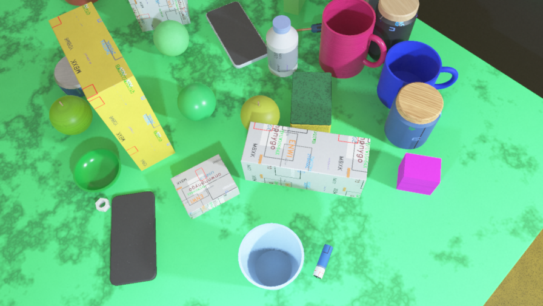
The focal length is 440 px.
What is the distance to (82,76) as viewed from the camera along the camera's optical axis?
0.561 meters

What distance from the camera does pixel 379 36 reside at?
0.762 m

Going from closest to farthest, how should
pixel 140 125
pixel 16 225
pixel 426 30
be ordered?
pixel 140 125, pixel 16 225, pixel 426 30

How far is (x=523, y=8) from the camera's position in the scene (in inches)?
33.24

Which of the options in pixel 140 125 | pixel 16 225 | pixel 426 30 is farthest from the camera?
pixel 426 30

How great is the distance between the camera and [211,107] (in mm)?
748

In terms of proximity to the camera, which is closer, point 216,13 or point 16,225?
point 16,225

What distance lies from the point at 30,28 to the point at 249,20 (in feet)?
1.491

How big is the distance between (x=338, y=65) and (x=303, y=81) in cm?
7.1

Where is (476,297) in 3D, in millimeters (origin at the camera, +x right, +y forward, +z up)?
(296, 632, -209)

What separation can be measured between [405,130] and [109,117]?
440 millimetres

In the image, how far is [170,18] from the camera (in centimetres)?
86.4

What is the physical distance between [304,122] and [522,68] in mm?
542

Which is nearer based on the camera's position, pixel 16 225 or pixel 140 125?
pixel 140 125

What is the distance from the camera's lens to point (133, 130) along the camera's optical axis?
2.117ft

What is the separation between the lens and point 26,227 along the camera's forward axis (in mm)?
708

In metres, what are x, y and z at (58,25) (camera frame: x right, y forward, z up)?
(-0.294, 0.601, 0.175)

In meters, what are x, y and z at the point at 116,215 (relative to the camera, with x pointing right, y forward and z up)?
(-0.249, 0.702, -0.100)

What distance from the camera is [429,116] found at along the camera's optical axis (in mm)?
654

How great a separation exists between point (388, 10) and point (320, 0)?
222mm

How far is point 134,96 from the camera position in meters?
0.587

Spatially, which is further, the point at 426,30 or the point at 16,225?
the point at 426,30

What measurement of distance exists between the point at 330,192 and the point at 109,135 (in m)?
0.403
